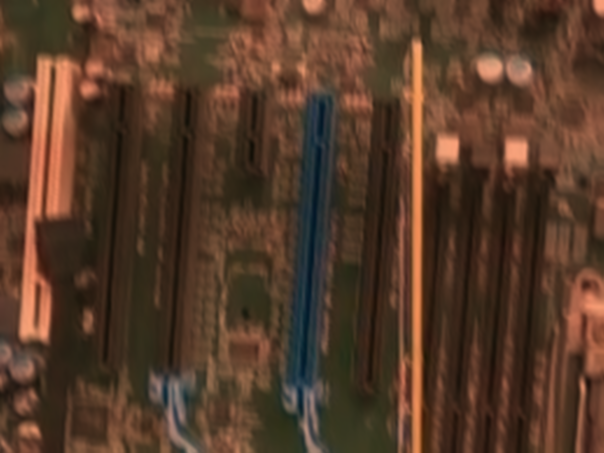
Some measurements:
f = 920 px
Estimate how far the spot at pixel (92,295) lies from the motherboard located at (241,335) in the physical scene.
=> ~4.9cm
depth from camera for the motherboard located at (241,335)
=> ~29.4cm
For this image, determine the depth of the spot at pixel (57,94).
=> ~28.3cm
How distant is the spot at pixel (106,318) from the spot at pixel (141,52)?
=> ~8.4cm
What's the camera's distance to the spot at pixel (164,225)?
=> ~29.3cm
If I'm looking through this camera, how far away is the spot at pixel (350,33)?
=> ~29.0cm
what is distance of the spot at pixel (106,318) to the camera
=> ~29.0cm
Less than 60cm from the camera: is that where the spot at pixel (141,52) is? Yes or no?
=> Yes
